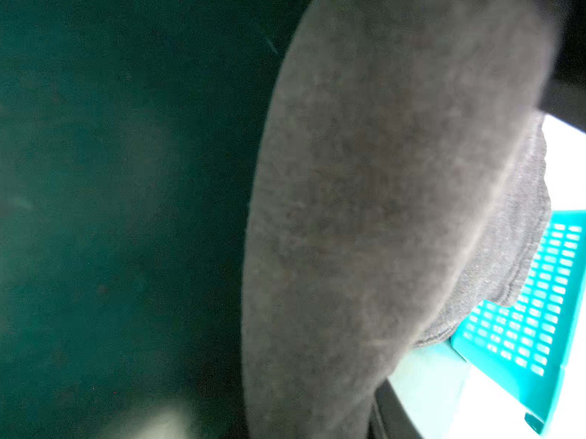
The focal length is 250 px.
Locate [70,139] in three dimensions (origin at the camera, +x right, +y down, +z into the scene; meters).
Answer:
(-0.043, -0.015, 0.051)

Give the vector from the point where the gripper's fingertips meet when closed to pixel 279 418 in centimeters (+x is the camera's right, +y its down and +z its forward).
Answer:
(-1.0, -0.5, -3.6)

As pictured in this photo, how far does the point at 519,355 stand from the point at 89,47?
1.257 ft

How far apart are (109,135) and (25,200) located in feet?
0.059

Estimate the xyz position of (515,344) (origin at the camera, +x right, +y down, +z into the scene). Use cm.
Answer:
(24.5, 12.8, 25.6)

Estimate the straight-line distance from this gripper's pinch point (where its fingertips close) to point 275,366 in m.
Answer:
0.041

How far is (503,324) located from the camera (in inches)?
10.67

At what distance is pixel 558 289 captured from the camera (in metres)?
0.252

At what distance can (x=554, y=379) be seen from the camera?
0.221 meters

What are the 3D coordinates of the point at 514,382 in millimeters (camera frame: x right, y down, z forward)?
(231, 159, 243)

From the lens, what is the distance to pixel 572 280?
246 millimetres

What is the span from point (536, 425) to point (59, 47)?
39.1 cm

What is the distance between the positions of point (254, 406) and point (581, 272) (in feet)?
1.194

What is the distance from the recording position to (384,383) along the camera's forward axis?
2.86 inches

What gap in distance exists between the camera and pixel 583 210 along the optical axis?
26.6 centimetres

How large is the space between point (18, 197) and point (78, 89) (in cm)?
2.2

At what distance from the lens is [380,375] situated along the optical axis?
0.204 ft

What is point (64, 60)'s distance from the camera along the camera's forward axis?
0.157ft

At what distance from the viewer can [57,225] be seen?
0.053m
